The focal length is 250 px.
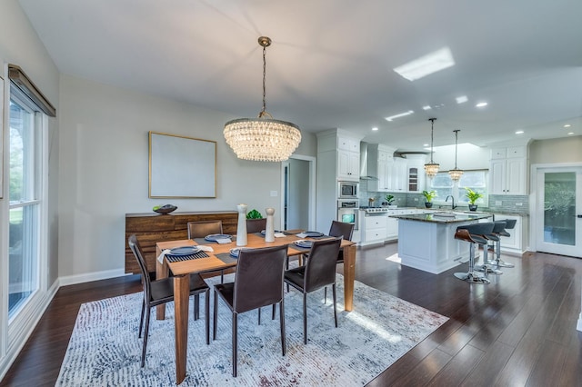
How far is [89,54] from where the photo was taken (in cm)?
261

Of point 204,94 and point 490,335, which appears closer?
point 490,335

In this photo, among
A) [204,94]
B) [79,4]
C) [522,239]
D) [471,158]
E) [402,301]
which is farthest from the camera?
[471,158]

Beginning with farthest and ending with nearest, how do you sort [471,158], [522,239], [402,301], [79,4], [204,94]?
1. [471,158]
2. [522,239]
3. [204,94]
4. [402,301]
5. [79,4]

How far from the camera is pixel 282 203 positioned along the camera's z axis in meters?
5.14

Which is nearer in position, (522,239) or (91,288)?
(91,288)

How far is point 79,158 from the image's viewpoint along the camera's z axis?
321 centimetres

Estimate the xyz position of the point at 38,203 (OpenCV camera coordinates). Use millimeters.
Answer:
(-2549, 96, 2541)

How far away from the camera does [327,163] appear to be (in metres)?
5.63

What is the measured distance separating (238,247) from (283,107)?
2.61 m

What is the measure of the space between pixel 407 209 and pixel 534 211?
2620 mm

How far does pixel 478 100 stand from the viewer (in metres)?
3.51

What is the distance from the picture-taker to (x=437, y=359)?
192 centimetres

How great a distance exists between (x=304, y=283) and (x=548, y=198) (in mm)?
6608

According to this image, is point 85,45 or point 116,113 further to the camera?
point 116,113

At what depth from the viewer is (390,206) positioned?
7.16 meters

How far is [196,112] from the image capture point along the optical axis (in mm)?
4086

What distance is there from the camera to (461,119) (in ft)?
14.3

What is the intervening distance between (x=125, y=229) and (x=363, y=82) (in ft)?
12.0

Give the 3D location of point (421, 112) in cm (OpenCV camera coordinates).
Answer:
(211, -131, 406)

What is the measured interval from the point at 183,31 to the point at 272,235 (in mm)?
2030

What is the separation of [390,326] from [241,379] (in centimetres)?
145

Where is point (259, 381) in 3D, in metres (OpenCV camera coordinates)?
(-0.21, 1.25, 1.67)
